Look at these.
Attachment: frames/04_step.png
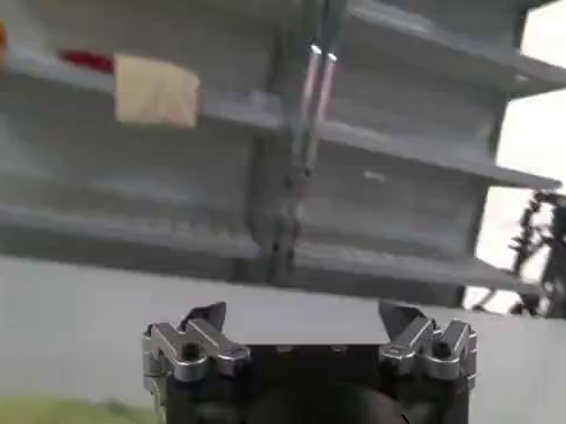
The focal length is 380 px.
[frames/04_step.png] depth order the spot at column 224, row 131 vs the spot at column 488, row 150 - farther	spot at column 488, row 150
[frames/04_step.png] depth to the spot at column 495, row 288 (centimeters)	128
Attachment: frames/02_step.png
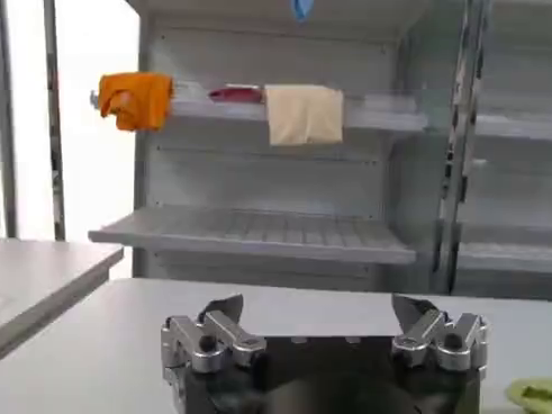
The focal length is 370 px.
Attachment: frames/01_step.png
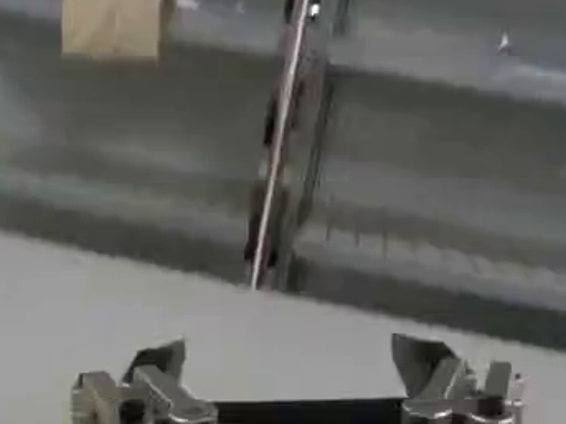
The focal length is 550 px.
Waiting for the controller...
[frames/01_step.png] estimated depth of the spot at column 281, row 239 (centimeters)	100
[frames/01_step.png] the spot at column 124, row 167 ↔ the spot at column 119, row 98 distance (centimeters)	19
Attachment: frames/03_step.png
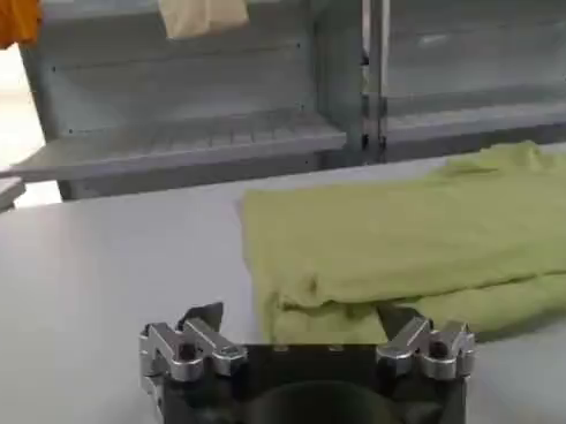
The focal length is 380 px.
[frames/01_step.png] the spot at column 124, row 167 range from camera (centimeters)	140
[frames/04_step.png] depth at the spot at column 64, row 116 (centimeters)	123
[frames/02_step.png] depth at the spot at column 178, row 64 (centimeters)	135
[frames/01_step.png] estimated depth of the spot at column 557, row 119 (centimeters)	130
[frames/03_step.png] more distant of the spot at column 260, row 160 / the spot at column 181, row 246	spot at column 260, row 160
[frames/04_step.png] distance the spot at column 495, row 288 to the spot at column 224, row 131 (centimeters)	108
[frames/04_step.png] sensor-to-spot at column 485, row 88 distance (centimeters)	153
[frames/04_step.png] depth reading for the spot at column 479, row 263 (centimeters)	147
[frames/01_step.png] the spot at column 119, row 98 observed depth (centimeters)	145
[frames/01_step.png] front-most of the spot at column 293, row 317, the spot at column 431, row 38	spot at column 293, row 317
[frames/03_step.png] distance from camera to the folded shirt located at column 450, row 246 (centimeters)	33
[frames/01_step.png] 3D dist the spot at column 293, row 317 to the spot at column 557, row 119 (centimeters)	103
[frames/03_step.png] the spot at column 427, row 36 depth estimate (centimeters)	130
